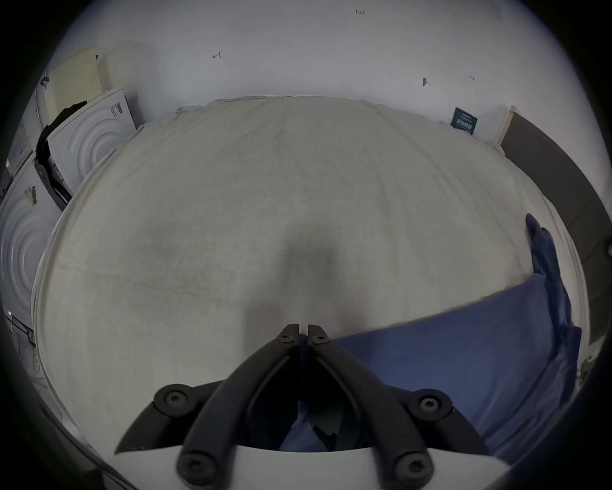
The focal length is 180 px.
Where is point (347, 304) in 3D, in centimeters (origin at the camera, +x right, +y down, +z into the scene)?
(2.9, 4.2, 12.5)

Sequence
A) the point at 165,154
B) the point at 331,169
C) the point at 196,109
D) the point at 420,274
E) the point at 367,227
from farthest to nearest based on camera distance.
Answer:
the point at 196,109, the point at 165,154, the point at 331,169, the point at 367,227, the point at 420,274

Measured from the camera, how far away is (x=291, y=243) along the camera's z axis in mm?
152

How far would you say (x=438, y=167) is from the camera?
0.250m

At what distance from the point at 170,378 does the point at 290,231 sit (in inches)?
6.29

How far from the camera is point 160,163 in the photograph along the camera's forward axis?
249 millimetres

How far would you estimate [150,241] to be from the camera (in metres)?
0.151

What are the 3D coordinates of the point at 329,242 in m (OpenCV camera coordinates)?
(0.019, -0.003, 0.153)

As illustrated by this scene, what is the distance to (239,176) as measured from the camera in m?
0.206

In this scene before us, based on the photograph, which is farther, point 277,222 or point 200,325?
point 277,222

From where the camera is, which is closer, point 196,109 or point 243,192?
point 243,192

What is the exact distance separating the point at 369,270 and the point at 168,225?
0.210 metres

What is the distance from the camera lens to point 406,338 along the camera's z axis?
11.0 cm

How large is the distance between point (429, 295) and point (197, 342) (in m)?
0.187

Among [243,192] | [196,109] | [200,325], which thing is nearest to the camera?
[200,325]

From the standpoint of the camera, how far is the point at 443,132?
0.439m

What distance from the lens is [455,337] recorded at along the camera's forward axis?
10.6 centimetres

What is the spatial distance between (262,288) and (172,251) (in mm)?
102

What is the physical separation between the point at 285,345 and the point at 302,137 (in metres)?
0.303

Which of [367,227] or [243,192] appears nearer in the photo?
[367,227]

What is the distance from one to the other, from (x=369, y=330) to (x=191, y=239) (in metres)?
0.174

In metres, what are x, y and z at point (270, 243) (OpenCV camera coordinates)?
(-0.030, -0.002, 0.152)

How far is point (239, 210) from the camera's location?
0.173 meters
